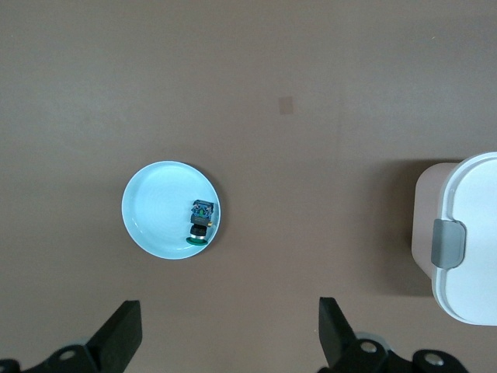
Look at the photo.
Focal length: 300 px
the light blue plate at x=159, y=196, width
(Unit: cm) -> 18.3 centimetres or so.
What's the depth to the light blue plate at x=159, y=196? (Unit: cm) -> Close to 56.6 centimetres.
